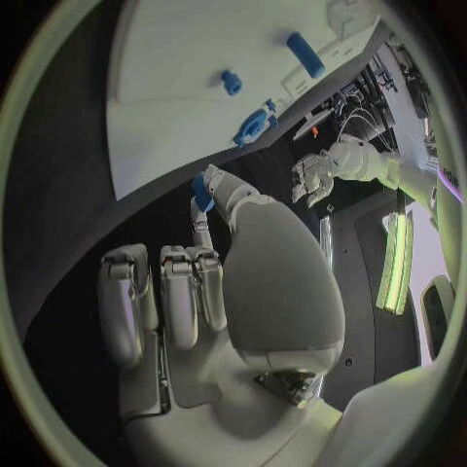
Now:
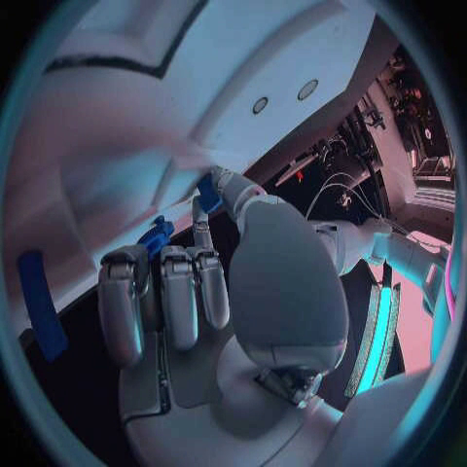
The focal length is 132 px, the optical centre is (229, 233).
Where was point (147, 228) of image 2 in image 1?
[259, 105]
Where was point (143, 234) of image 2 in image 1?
[252, 111]
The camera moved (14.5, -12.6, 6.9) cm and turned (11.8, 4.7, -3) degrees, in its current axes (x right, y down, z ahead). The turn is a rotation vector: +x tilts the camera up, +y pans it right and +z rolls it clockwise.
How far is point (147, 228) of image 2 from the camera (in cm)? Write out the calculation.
In image 1: (259, 105)
Lens distortion: too large to triangulate
Depth ~ 14.6 cm
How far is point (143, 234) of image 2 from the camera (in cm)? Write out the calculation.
In image 1: (252, 111)
Lens distortion: too large to triangulate
Depth ~ 15.3 cm
